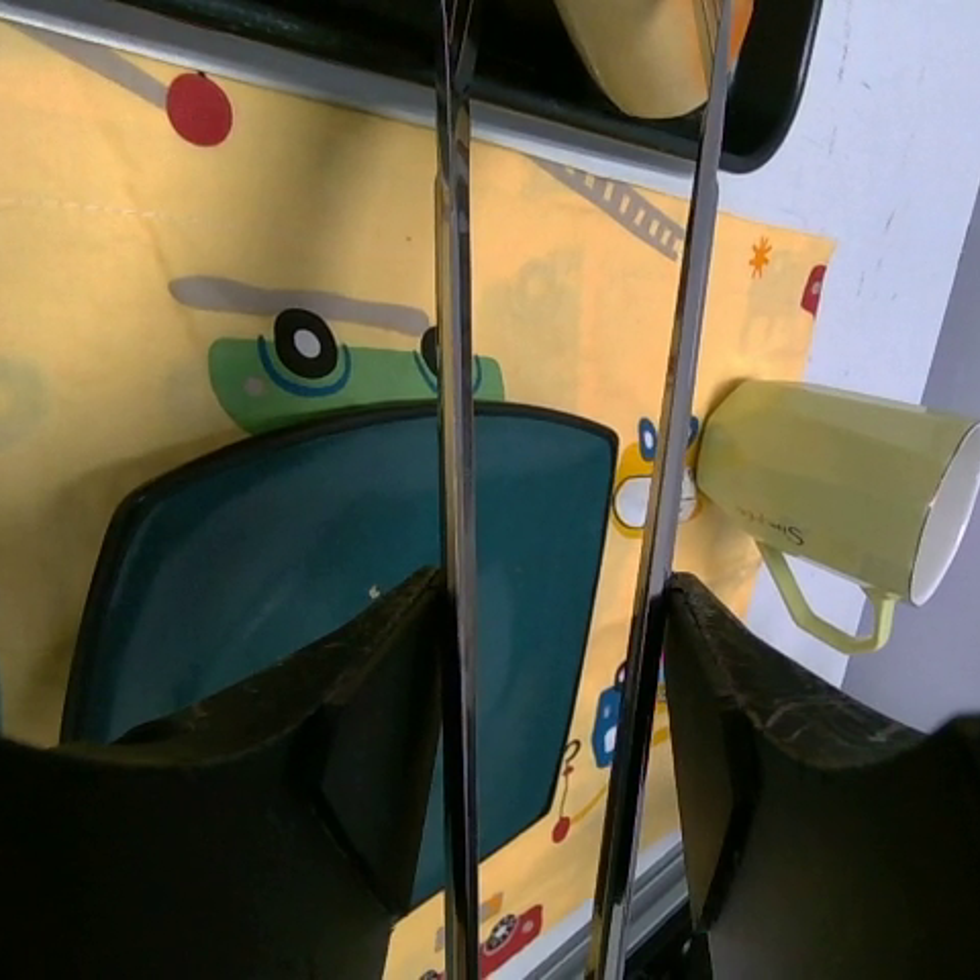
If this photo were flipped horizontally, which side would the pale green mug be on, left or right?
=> left
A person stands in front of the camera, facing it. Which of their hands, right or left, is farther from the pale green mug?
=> right
